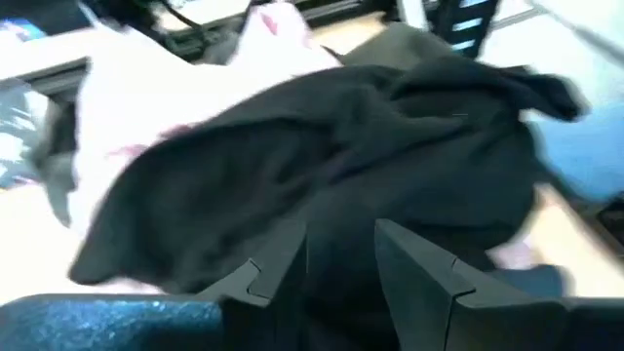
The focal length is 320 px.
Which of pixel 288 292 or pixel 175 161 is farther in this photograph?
pixel 175 161

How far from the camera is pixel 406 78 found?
0.592ft

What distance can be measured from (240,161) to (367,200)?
73mm

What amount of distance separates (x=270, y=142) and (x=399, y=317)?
0.364 feet

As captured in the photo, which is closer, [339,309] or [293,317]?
[293,317]

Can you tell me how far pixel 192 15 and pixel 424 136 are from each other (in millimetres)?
541

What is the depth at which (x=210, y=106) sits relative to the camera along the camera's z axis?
0.666 ft

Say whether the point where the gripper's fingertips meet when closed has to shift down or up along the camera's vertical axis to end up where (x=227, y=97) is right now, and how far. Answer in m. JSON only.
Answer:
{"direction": "up", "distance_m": 0.073}

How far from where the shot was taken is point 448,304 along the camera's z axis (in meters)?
0.061

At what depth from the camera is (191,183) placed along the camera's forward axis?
173 mm

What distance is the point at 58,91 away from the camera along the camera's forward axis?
45.3cm

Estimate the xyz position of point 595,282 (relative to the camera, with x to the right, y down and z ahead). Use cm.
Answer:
(23.4, 8.6, 26.0)

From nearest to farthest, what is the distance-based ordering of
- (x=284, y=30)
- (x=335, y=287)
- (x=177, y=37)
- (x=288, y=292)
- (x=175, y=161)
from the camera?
(x=288, y=292), (x=335, y=287), (x=175, y=161), (x=284, y=30), (x=177, y=37)

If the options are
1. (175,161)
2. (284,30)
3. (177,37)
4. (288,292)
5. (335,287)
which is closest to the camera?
(288,292)

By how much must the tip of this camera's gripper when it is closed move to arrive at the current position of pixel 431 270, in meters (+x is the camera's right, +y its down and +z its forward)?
(0.015, 0.001, -0.042)

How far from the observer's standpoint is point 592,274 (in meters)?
0.263

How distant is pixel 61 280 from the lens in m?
0.307

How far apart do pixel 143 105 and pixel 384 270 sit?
198 mm

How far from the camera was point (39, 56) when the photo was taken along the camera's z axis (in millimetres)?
526

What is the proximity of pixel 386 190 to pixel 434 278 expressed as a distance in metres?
0.079

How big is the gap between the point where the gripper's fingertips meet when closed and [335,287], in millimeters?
31

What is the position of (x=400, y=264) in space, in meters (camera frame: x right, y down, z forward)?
(0.023, 0.023, 0.085)

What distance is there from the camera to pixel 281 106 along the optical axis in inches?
6.78

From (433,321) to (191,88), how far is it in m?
0.207

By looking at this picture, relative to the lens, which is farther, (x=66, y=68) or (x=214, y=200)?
(x=66, y=68)

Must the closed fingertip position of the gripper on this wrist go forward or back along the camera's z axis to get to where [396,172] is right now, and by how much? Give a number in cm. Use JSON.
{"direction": "forward", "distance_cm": 4.0}

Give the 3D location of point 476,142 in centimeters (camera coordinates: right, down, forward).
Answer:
(8.3, -1.8, 16.1)
